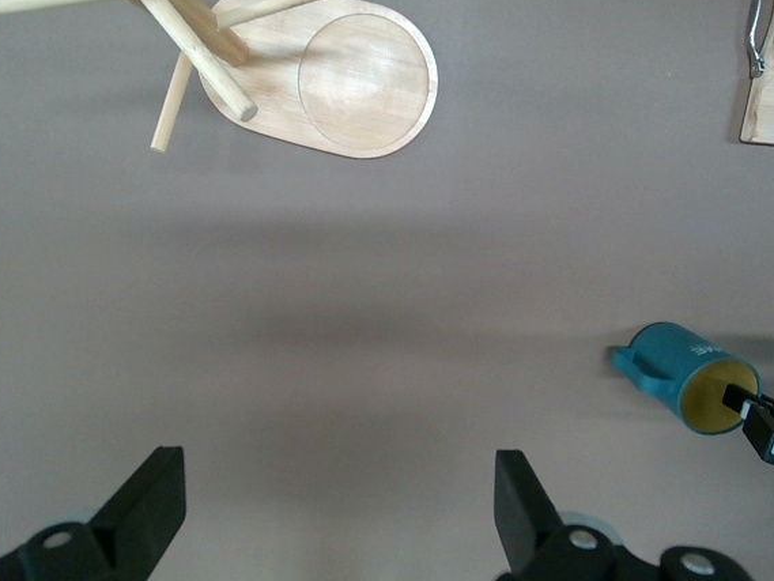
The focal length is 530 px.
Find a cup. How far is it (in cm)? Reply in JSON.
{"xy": [672, 363], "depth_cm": 49.8}
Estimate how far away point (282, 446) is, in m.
0.569
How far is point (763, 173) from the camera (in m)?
0.533
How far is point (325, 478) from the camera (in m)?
0.581
